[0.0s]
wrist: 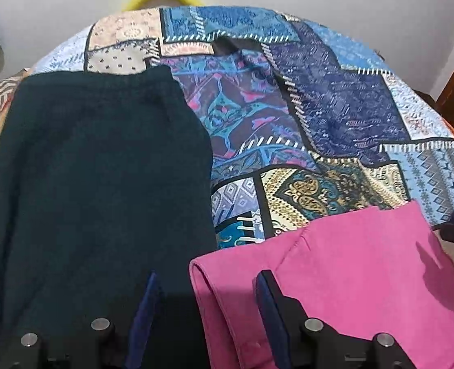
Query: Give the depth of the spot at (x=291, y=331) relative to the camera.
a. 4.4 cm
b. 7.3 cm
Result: b
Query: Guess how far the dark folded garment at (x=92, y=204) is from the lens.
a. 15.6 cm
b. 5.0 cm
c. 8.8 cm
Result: a
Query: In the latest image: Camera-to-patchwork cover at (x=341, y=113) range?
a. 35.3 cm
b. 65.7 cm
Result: a
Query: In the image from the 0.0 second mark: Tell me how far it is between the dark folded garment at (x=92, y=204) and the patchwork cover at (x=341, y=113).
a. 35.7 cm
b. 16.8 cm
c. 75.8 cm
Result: a
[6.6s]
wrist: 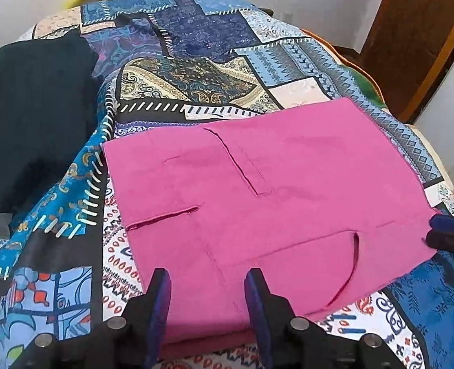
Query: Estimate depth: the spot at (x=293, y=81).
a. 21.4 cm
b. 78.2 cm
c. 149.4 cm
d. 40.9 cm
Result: d
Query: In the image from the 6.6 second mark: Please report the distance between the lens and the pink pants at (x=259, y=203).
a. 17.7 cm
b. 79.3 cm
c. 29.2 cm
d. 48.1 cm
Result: a
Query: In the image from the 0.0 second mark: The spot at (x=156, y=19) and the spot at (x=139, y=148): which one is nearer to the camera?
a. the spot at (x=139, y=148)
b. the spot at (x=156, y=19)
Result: a
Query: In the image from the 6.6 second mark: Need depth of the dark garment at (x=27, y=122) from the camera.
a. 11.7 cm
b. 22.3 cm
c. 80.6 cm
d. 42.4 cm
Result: b
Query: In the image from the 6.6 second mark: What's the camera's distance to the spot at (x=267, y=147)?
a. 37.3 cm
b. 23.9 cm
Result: b
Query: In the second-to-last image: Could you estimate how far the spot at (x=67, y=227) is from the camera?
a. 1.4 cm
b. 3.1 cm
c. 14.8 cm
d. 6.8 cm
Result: c
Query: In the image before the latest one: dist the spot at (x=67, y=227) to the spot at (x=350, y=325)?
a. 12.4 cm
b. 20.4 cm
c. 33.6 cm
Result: b
